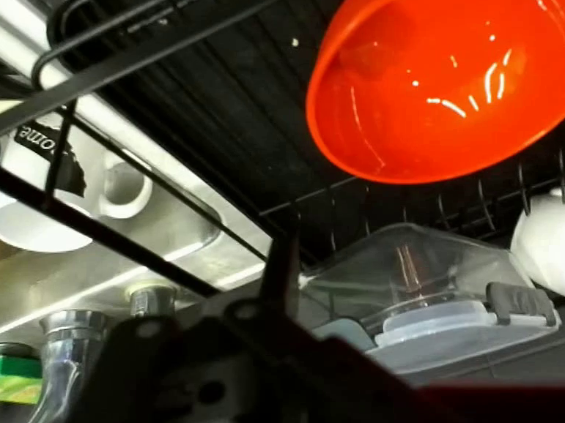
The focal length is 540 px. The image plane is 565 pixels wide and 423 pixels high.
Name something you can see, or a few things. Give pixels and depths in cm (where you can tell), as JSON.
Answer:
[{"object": "clear plastic box", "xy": [439, 326]}, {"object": "glossy red-orange round plastic-looking bowl", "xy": [464, 72], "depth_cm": 27.7}]

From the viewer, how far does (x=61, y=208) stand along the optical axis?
231 mm

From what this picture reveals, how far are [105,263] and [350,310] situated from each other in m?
0.31

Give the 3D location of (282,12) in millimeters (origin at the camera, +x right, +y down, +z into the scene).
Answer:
(0, -101, 270)

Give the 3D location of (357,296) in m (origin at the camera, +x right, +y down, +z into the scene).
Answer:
(0.048, 0.054, 0.338)

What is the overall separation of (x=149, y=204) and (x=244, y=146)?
235 millimetres

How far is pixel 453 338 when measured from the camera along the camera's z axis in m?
0.33

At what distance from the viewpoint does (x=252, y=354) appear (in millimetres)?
104

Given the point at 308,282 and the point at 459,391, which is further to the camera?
the point at 308,282

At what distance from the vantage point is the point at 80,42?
21.6 centimetres

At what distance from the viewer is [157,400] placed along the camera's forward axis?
9.4 centimetres

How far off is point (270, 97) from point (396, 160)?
0.09 meters

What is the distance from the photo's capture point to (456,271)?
332 mm

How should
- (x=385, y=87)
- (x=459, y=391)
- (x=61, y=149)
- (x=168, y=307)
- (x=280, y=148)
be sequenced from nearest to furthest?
1. (x=459, y=391)
2. (x=61, y=149)
3. (x=385, y=87)
4. (x=280, y=148)
5. (x=168, y=307)

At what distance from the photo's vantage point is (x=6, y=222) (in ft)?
1.60

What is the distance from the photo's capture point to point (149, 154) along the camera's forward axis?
38.3 centimetres

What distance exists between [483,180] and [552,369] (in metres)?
0.20

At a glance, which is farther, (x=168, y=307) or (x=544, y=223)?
(x=168, y=307)
